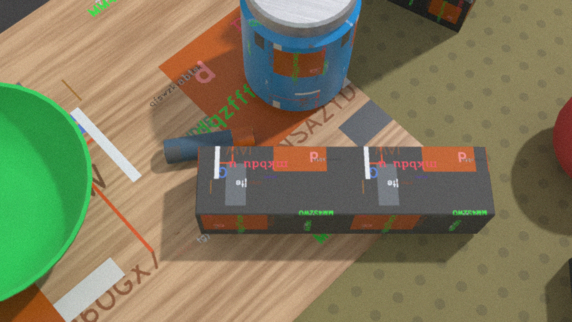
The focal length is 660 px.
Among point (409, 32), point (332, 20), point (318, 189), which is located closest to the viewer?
point (332, 20)

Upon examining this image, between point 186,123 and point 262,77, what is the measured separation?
0.072 meters

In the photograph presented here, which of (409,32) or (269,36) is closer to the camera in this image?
(269,36)

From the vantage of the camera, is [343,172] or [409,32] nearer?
[343,172]

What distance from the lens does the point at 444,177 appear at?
1.445 feet

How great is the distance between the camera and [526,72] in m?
0.528

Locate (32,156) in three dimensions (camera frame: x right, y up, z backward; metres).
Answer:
(-0.184, 0.003, -0.480)

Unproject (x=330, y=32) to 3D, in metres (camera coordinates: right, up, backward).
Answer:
(0.028, 0.082, -0.421)

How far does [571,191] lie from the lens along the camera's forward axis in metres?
0.488

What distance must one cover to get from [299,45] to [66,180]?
19.1cm

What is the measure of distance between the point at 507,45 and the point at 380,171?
0.183 metres

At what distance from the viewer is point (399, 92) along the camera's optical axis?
51.8cm

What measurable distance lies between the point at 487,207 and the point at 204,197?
186mm

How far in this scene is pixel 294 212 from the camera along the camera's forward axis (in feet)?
1.405

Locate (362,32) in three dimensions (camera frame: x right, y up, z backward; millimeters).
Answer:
(62, 105, -539)

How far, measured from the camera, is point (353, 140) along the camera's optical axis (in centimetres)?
49.8

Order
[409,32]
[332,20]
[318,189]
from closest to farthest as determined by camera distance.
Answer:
[332,20] < [318,189] < [409,32]

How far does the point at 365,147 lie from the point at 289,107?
7.6cm

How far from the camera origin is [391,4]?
1.808ft

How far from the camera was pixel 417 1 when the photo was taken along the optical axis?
1.752 ft

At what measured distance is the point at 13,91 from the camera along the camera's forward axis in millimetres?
462

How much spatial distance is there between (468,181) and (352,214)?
8.2cm
